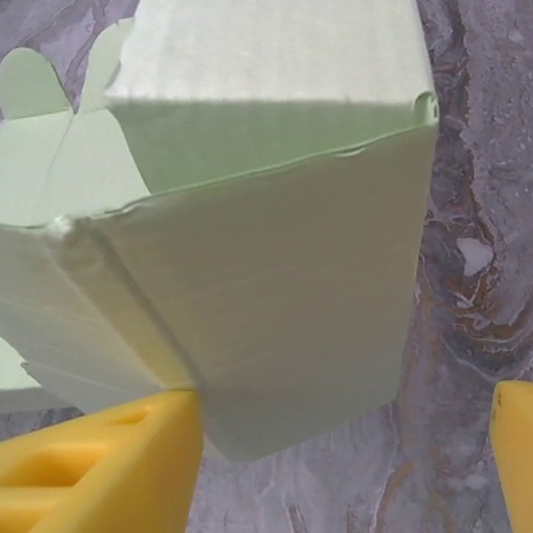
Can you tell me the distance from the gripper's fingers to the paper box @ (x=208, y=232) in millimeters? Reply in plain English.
The straight-line distance between the gripper tips and the paper box is 46 mm.
